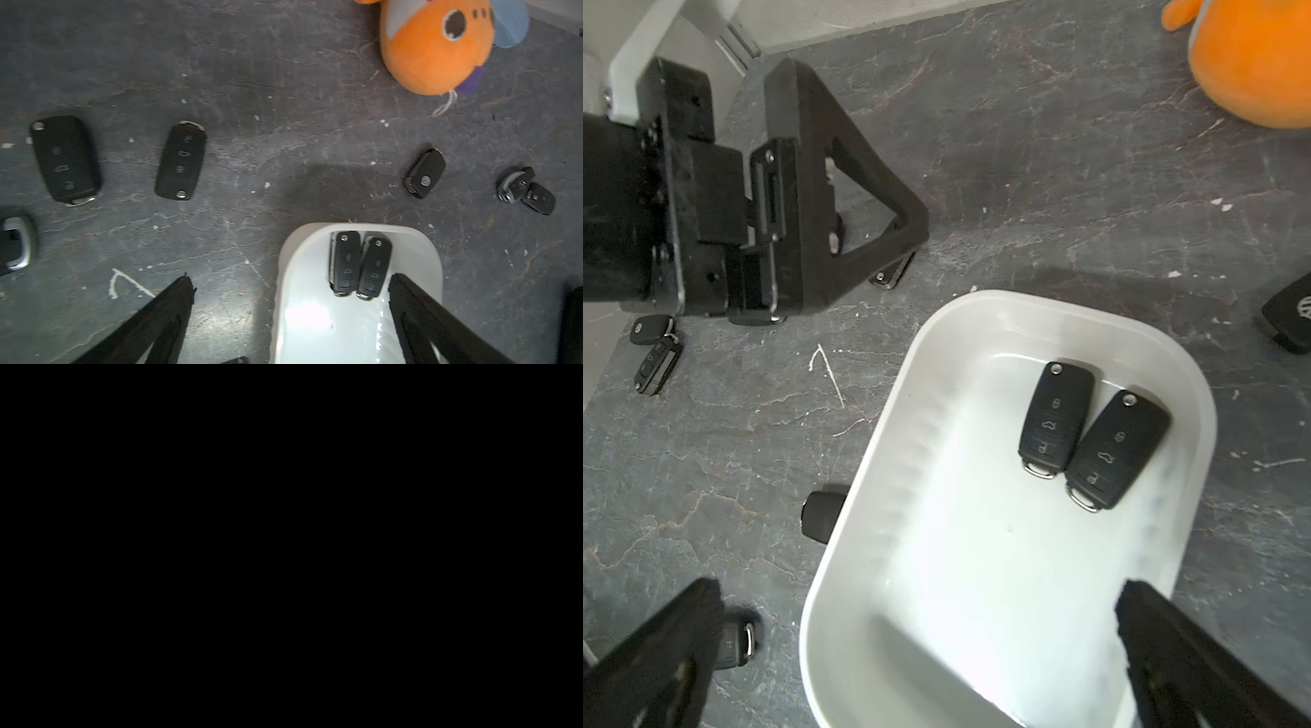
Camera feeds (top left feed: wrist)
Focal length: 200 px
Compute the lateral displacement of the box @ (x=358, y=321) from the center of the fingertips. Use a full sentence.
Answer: The lateral shift required before the jaws line up with the box @ (x=358, y=321) is 81 mm right.
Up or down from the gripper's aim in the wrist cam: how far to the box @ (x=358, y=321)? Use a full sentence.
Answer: According to the wrist camera, the box @ (x=358, y=321) sits relative to the claw's center line at 168 mm down.
